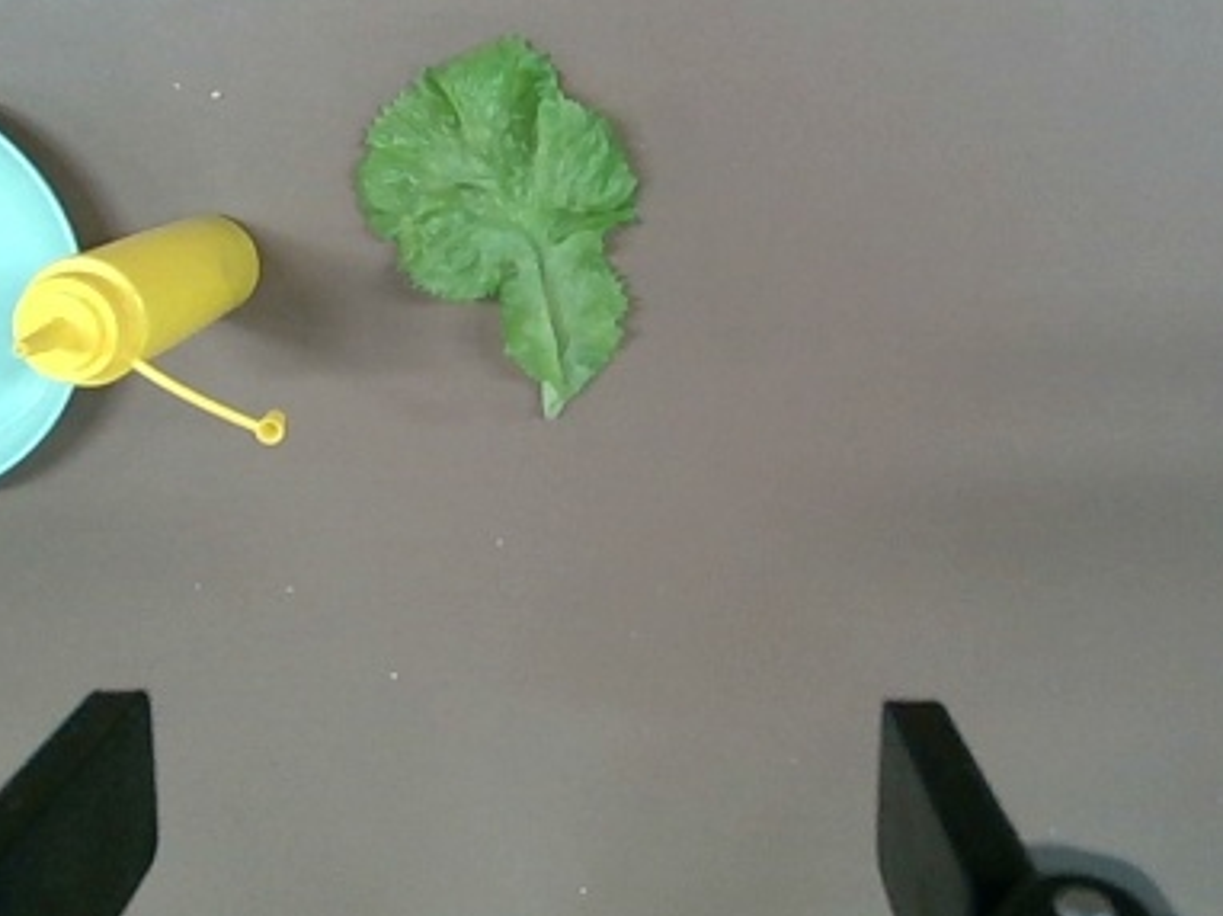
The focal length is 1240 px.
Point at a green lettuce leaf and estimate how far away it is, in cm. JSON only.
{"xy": [497, 184], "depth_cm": 55.8}
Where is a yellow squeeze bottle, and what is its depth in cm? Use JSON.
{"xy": [100, 312], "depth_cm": 43.0}
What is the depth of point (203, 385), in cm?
59.1
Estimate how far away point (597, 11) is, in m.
0.555
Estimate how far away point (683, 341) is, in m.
0.580
